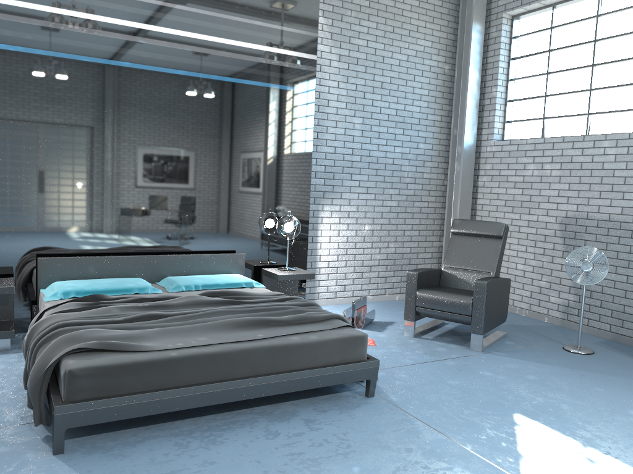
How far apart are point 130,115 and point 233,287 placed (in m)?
1.80

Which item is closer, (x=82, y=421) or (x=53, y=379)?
(x=82, y=421)

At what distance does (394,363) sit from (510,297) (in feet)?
8.87

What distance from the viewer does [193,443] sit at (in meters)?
2.85

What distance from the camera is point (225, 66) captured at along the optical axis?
5259mm

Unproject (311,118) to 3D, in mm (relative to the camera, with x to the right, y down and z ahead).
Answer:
(-49, -1254, 5775)

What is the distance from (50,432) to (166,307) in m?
1.18

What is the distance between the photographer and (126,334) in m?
3.12

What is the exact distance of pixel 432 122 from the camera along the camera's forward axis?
6777 mm

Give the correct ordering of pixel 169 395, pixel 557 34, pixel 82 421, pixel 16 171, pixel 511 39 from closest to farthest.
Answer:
pixel 82 421
pixel 169 395
pixel 16 171
pixel 557 34
pixel 511 39

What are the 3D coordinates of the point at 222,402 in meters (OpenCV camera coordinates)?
(-0.52, 0.92, 3.04)

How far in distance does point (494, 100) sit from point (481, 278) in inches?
108

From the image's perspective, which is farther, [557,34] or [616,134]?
[557,34]

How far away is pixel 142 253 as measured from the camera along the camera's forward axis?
5.06 meters

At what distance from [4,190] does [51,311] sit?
4.69 ft

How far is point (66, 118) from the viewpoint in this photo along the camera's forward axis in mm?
4627

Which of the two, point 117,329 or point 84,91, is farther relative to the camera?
point 84,91

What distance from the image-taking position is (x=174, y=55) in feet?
16.4

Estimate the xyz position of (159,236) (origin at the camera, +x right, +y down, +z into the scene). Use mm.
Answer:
(-1463, -9, 5119)

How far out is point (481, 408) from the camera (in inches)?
138

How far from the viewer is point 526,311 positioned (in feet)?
20.4

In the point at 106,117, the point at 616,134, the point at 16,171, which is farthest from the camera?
the point at 616,134

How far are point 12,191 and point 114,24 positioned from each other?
1.66 m
